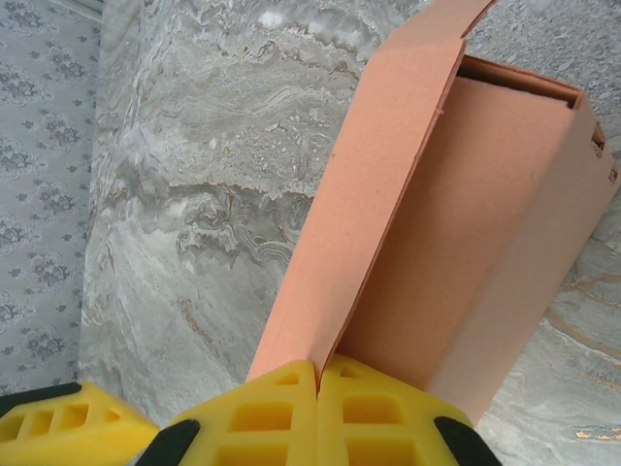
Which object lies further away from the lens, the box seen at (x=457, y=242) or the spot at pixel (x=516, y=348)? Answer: spot at pixel (x=516, y=348)
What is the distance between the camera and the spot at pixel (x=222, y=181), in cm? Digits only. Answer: 32.9
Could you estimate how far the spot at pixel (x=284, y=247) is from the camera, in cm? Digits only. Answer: 26.6
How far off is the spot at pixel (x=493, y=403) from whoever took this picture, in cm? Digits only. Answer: 16.5
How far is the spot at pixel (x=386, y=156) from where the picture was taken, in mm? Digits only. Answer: 77
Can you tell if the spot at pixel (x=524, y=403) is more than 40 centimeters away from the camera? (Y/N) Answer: N
